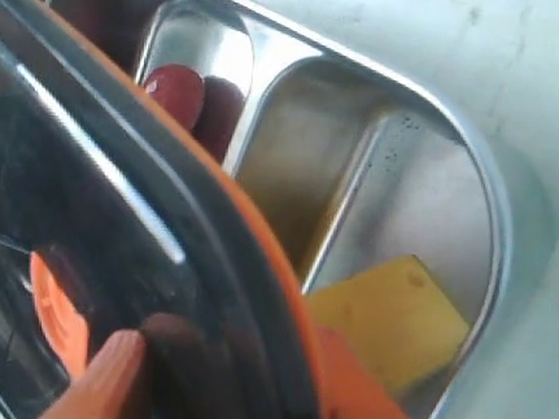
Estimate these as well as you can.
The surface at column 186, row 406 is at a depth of ten centimetres.
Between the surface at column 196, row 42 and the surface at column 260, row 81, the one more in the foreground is the surface at column 260, row 81.
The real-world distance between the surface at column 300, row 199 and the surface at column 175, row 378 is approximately eleven centimetres.
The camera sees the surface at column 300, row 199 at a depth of twenty-one centimetres.
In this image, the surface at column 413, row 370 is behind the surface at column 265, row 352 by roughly nine centimetres.
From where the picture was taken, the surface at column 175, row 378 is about ten centimetres away.
